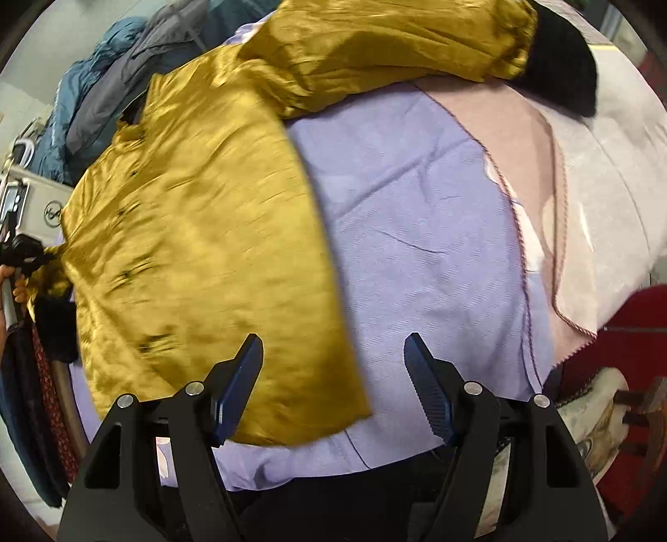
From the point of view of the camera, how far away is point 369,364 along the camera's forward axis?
198mm

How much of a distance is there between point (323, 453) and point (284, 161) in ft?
0.876

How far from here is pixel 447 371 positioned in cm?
8.6

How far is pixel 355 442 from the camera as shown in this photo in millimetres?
188

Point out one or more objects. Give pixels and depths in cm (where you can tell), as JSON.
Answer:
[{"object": "lilac sheet", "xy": [417, 249], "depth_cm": 19.8}, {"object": "shiny gold jacket", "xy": [199, 233]}, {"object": "pink blanket", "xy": [521, 136], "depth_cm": 17.5}, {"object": "grey cover", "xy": [605, 187]}, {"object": "black cuff", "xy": [559, 69]}, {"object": "shoe", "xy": [597, 425]}]

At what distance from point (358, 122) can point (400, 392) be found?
0.253 metres

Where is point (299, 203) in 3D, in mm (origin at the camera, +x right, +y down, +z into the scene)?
(-28, -56, 207)

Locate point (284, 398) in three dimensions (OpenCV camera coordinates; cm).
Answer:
(-3.8, 9.9, 18.1)

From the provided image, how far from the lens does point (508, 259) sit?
0.174 metres

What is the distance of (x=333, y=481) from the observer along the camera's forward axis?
182mm

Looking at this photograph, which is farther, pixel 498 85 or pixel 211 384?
pixel 498 85

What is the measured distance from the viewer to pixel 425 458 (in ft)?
0.568

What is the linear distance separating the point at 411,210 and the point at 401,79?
0.157 m

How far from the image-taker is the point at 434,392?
81 mm

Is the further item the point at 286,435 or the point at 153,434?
the point at 286,435

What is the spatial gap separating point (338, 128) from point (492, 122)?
0.158 meters

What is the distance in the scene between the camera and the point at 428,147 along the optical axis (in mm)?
204

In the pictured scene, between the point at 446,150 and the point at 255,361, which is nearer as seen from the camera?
the point at 255,361
